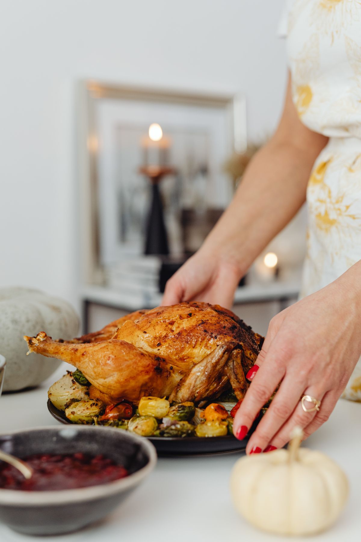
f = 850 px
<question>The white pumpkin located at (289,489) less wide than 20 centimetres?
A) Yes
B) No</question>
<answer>A)</answer>
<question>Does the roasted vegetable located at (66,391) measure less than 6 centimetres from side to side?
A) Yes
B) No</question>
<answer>A)</answer>
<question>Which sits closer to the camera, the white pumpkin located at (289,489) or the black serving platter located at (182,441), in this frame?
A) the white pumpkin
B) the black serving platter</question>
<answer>A)</answer>
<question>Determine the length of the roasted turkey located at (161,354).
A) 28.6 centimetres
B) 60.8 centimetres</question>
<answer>A)</answer>
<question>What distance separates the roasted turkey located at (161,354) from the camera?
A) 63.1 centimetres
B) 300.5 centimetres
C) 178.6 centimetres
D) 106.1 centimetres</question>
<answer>D)</answer>
